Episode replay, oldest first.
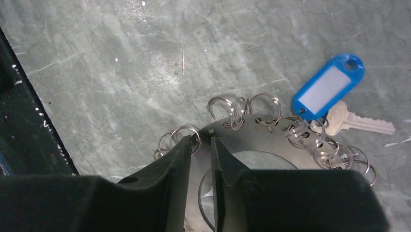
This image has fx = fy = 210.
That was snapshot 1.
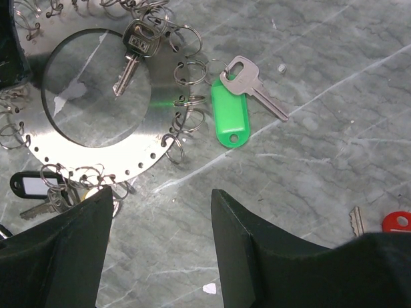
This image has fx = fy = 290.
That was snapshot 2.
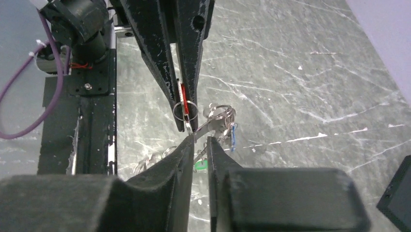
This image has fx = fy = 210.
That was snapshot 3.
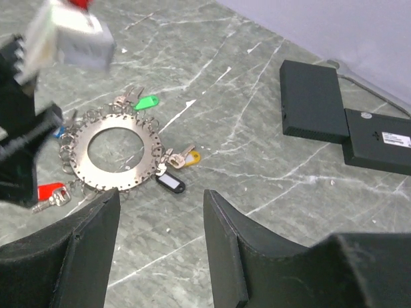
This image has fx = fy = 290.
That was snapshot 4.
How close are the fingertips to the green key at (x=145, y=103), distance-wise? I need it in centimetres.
36.8 centimetres, roughly.
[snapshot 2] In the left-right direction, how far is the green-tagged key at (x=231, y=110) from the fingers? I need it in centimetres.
Estimate: 4.4 centimetres right.
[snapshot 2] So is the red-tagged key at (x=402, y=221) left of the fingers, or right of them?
My answer: right.
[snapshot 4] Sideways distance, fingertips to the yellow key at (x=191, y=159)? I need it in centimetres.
Around 3.2 centimetres right.
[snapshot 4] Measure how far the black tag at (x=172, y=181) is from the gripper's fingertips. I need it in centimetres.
approx 27.3 centimetres
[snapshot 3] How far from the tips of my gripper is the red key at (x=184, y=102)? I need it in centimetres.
About 3.0 centimetres from the red key at (x=184, y=102).
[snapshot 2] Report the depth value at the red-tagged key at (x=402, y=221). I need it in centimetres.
About 17.8 centimetres from the camera.
